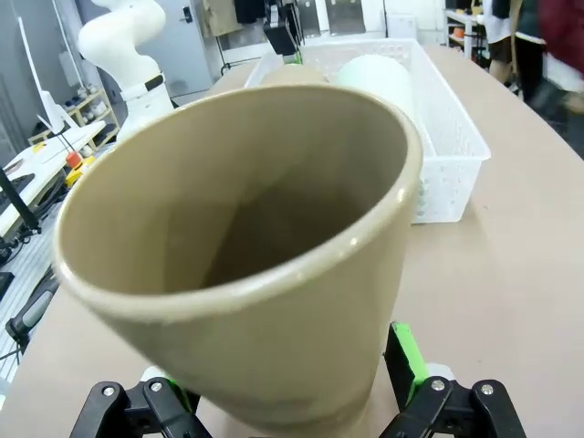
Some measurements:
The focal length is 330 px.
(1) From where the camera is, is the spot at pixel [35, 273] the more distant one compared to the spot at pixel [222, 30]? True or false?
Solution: false
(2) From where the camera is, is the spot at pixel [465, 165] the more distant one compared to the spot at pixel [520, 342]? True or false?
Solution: true
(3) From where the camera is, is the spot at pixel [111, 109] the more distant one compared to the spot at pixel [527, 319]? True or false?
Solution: true
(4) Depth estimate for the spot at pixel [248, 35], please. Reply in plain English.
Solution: Approximately 3345 mm.
